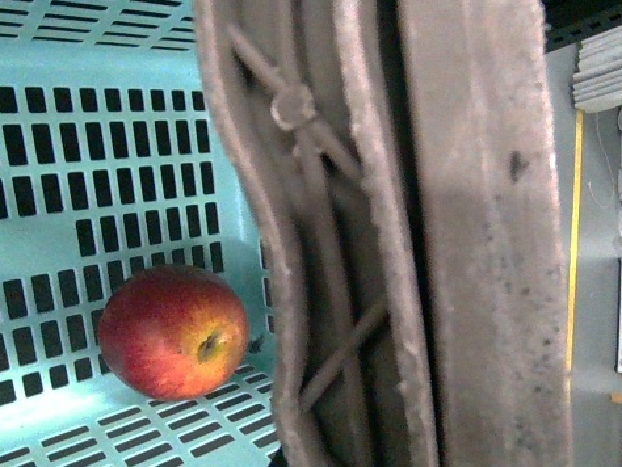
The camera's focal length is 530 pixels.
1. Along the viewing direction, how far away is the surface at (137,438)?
I'd estimate 27.7cm.
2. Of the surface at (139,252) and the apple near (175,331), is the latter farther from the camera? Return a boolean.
False
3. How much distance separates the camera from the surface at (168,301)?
Approximately 25.7cm.
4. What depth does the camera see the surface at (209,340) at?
Estimated at 26.2cm.
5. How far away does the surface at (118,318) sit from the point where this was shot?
Depth: 25.3cm.
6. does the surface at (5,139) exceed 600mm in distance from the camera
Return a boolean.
False
